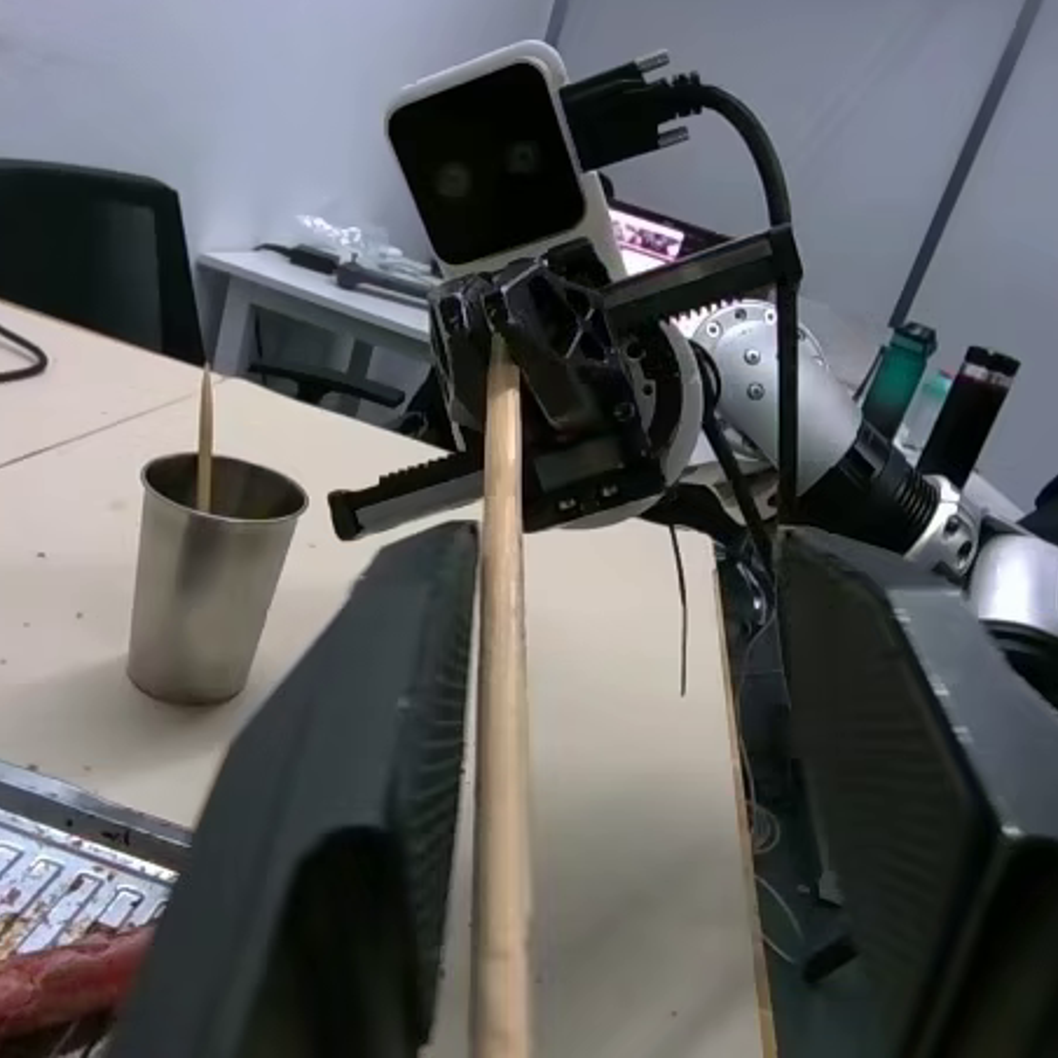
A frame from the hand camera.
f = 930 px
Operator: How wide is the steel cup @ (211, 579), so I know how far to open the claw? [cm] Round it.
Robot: 5 cm
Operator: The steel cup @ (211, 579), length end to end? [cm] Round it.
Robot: 10 cm
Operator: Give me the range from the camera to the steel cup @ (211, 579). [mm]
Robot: 349 mm
